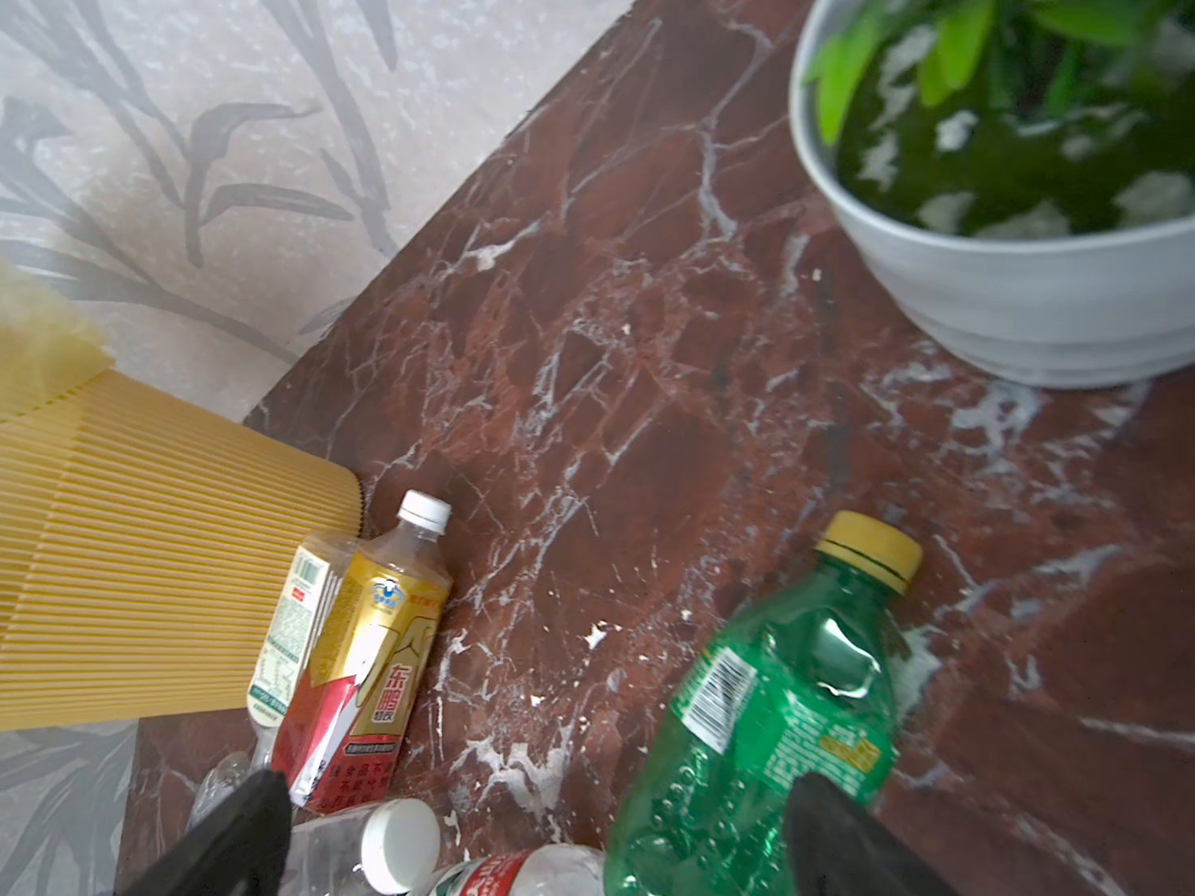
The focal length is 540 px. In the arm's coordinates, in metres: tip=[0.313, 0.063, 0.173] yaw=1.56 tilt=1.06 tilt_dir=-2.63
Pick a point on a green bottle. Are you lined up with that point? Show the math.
Green bottle: at (783, 708)
Spot straight below the gripper: (807, 754)
Error right in the image ≈ 0.004 m
Error up in the image ≈ 0.015 m
Image right, in the arm's axes = (cos(yaw), sin(yaw)) = (cos(1.56), sin(1.56)) = (0.011, 1.000)
Image up, in the arm's axes = (-sin(yaw), cos(yaw)) = (-1.000, 0.011)
Move = error right × image right + error up × image up = 0.004 × (0.011, 1.000) + 0.015 × (-1.000, 0.011) = (-0.015, 0.004) m
Goal = tip + move = (0.313, 0.063) + (-0.015, 0.004) = (0.298, 0.067) m
Length of the move = √((-0.015)² + 0.004²) = 0.016 m
Lined up (within 0.02 m)? 0.016 < 0.02, so yes
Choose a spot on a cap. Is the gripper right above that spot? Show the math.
Cap: at (857, 540)
Spot straight below the gripper: (807, 754)
Error right in the image ≈ 0.038 m
Error up in the image ≈ 0.066 m
Image right, in the arm's axes = (cos(yaw), sin(yaw)) = (cos(1.56), sin(1.56)) = (0.011, 1.000)
Image up, in the arm's axes = (-sin(yaw), cos(yaw)) = (-1.000, 0.011)
Move = error right × image right + error up × image up = 0.038 × (0.011, 1.000) + 0.066 × (-1.000, 0.011) = (-0.066, 0.039) m
Goal = tip + move = (0.313, 0.063) + (-0.066, 0.039) = (0.247, 0.102) m
Length of the move = √((-0.066)² + 0.039²) = 0.077 m
Lined up (within 0.02 m)? 0.077 ≥ 0.02, so no
